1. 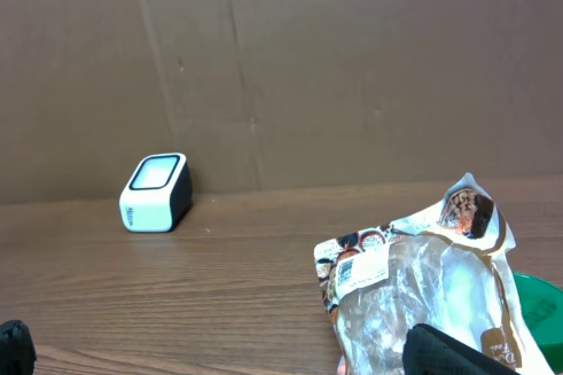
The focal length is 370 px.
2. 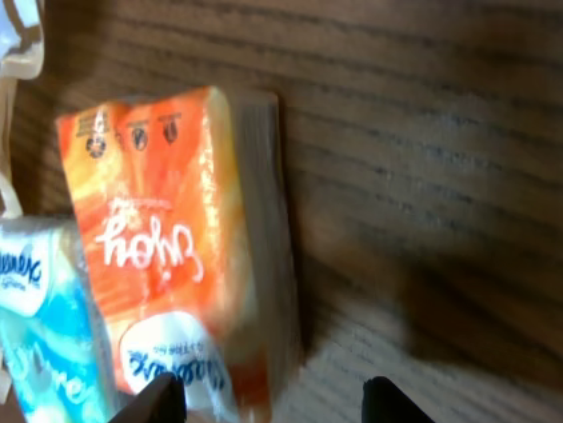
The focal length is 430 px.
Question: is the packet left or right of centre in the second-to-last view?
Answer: right

